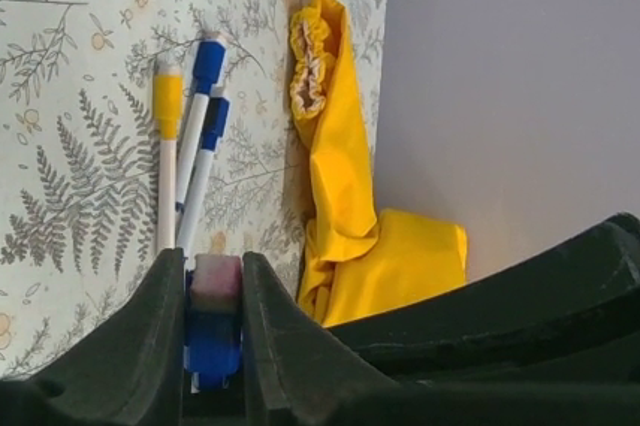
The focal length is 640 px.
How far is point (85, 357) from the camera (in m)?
0.084
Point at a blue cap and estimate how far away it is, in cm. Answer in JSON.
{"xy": [208, 63], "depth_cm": 38.5}
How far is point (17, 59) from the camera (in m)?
0.270
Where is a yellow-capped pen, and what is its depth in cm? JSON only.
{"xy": [169, 87], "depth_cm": 35.3}
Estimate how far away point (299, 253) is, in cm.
55.8
